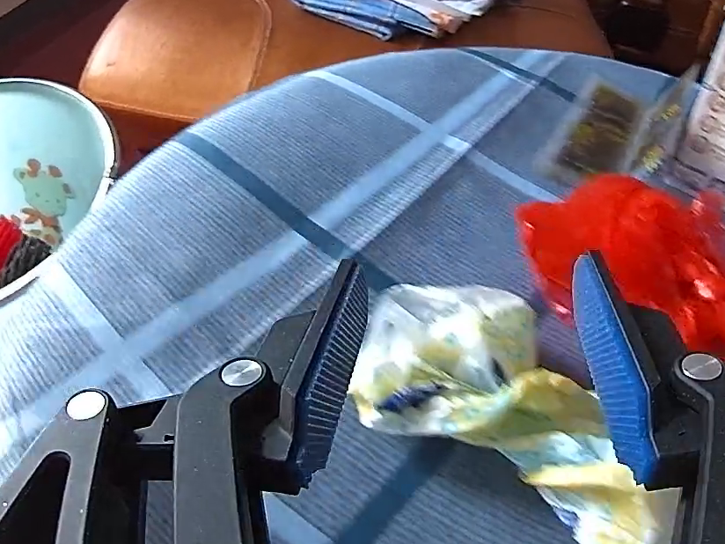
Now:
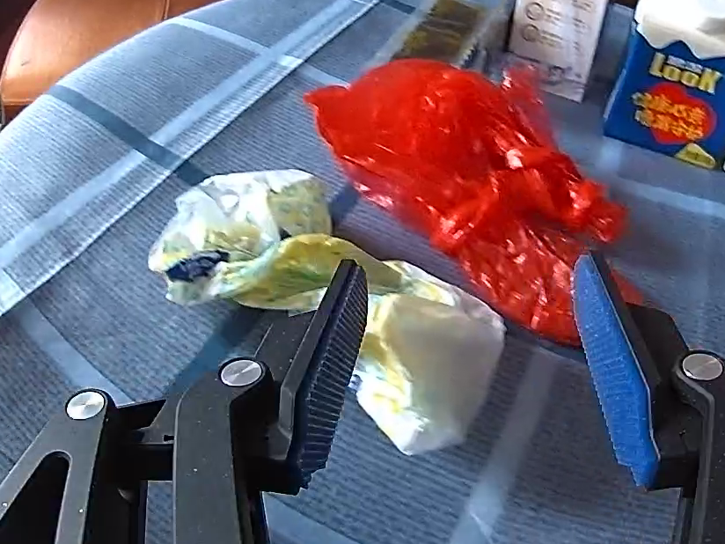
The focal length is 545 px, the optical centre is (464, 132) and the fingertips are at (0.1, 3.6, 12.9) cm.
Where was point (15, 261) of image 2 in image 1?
[157, 352]
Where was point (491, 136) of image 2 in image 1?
[682, 263]
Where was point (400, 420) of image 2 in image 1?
out of view
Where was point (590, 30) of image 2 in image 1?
out of view
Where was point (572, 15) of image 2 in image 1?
out of view
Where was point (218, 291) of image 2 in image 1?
[438, 430]
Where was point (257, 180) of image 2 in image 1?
[463, 300]
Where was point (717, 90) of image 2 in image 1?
out of view
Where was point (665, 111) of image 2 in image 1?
out of view
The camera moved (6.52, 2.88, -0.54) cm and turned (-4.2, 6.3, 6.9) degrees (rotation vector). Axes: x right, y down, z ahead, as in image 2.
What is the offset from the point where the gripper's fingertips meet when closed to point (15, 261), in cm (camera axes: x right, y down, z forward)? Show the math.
Match in image 1: (157, 352)
Lens distortion: large, but it has little effect on this depth
With the camera's turn undone = (157, 352) rotated by (4.2, -6.3, -6.9) degrees = (112, 360)
Parallax in y = 360 − 261 = 99 px
Pixels from centre = 360 − 132 = 228 px
Depth = (focal length × move down − pixels from centre × move ahead) ÷ parallax = (545 × 2.88 − 228 × (-0.54)) ÷ 99 = (1569.6 − (-123.12)) ÷ 99 = 1692.72 ÷ 99 = 17.1 cm
Right of the camera ≈ -19.5 cm
Down from the camera ≈ 5.6 cm
From the fingertips = (right, down, depth) − fingertips = (-19.5, 5.6, 17.1) − (0.1, 3.6, 12.9) = (-19.6, 2.0, 4.2) cm
If I closed now, would that point be between the fingertips? no
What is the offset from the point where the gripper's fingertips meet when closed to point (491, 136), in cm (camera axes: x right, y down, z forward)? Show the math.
Match in image 1: (682, 263)
Lens distortion: too large to triangulate
Estimated depth ≈ 24.2 cm
Right of the camera = (x − centre x) × depth ÷ focal length = (491 − 464) × 24.2 ÷ 545 = 1.2 cm
Down from the camera = (y − centre y) × depth ÷ focal length = (136 − 132) × 24.2 ÷ 545 = 0.2 cm
From the fingertips = (right, down, depth) − fingertips = (1.2, 0.2, 24.2) − (0.1, 3.6, 12.9) = (1.1, -3.4, 11.3) cm
If I closed now, would that point be between the fingertips? no
